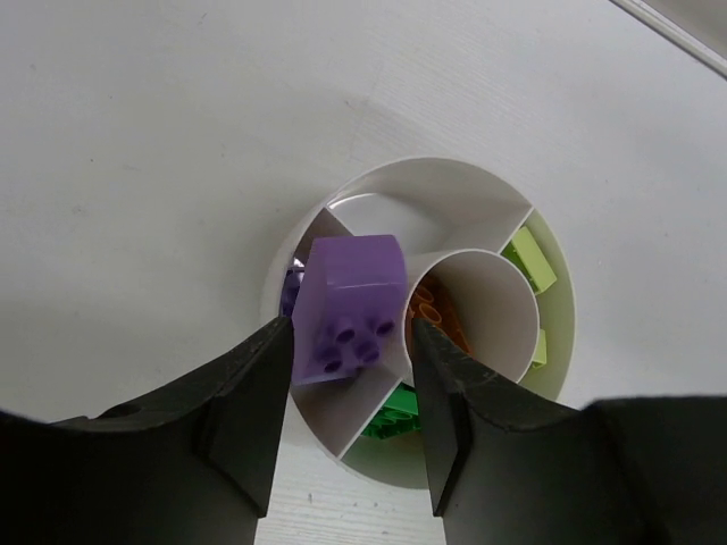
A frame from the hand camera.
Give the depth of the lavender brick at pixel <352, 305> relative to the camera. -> Maybe 151 millimetres.
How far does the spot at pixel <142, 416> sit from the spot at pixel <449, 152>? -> Around 276 millimetres, point to point.
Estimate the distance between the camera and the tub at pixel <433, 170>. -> 205 millimetres or so.
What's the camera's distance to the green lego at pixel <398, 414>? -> 206 millimetres from the camera.
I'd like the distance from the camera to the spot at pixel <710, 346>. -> The camera is 386 millimetres from the spot at pixel <710, 346>.
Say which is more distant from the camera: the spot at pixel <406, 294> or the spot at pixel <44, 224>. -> Looks like the spot at pixel <44, 224>.
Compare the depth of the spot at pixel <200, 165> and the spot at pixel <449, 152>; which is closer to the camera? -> I'd say the spot at pixel <200, 165>.
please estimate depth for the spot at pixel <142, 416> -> The camera is 70 millimetres from the spot at pixel <142, 416>.
